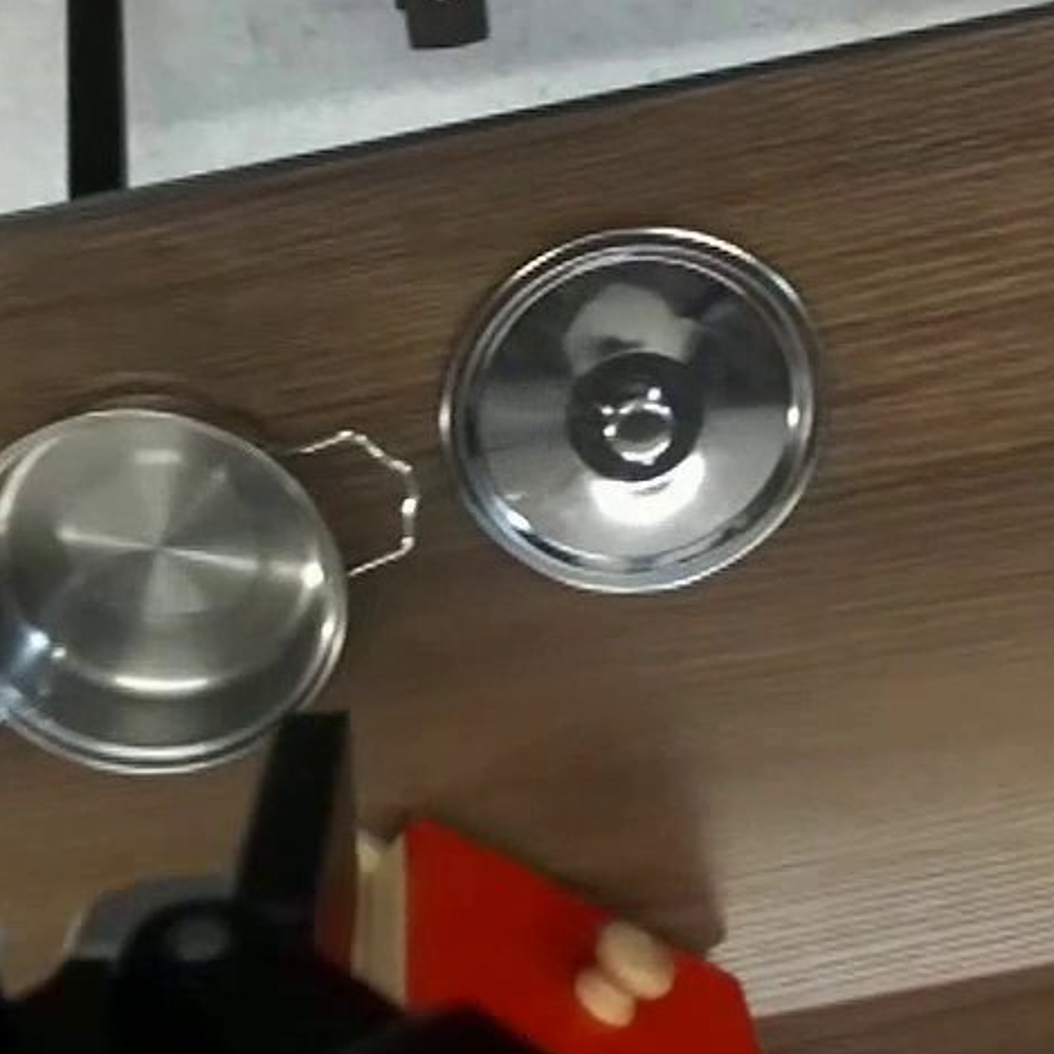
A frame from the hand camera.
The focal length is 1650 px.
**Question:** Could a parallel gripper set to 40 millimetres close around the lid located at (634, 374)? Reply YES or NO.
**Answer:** NO

